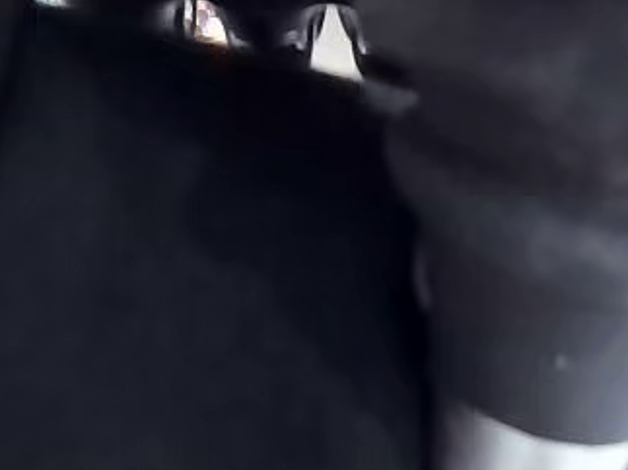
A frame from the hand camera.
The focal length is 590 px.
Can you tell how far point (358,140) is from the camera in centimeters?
8.7
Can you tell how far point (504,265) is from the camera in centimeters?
6.3
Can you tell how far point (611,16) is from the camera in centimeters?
5.1
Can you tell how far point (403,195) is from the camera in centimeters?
7.4
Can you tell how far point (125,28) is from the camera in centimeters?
9.1
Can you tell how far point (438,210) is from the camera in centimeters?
6.5
